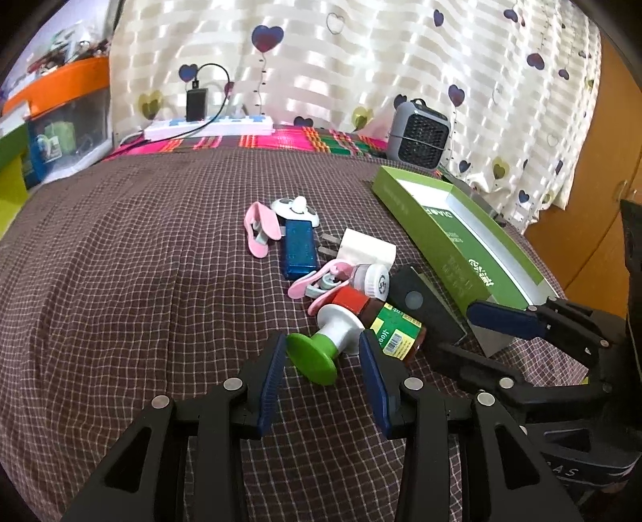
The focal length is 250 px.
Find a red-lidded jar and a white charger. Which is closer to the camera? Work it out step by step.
Red-lidded jar: at (395, 329), depth ~ 12.4 cm
White charger: at (367, 249), depth ~ 16.8 cm
Comparison: 12.4 < 16.8
Closer: red-lidded jar
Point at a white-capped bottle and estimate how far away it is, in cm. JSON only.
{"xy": [371, 281], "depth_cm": 15.0}
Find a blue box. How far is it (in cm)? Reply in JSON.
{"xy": [299, 249], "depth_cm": 17.3}
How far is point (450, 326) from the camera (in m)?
0.141
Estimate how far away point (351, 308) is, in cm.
13.2
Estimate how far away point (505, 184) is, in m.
0.595
